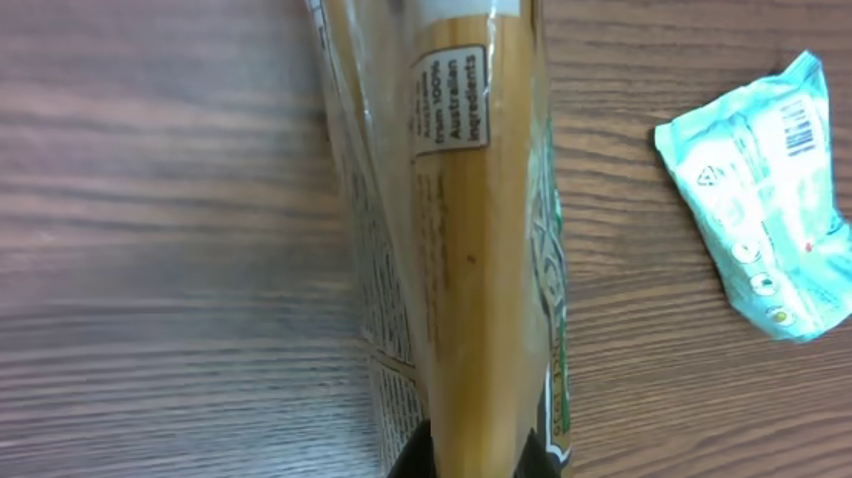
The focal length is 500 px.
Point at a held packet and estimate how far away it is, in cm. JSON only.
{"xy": [772, 209], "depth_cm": 23.5}
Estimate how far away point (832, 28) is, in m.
0.251
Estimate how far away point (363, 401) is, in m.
0.203
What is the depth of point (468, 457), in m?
0.065
